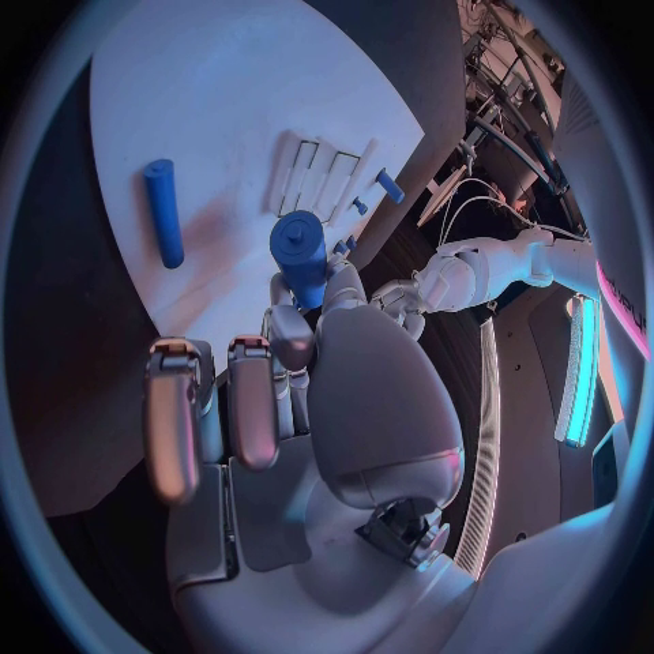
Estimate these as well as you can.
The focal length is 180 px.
### Q: distance between the spot at x=447, y=335 and the spot at x=481, y=376?
A. 60 cm B. 41 cm C. 88 cm D. 28 cm
C

### How much more distant than the spot at x=379, y=209 is the spot at x=399, y=245?
A. 141 cm B. 211 cm C. 94 cm D. 63 cm
A

### The spot at x=447, y=335 is how far from the camera?
A. 286 cm B. 543 cm C. 150 cm
C

### Please tell me the depth of the spot at x=481, y=376 as seen from the camera.
A. 342 cm B. 84 cm C. 687 cm D. 170 cm
D

### Calculate the distance from the spot at x=468, y=352 to the spot at x=399, y=245.
A. 76 cm B. 123 cm
B

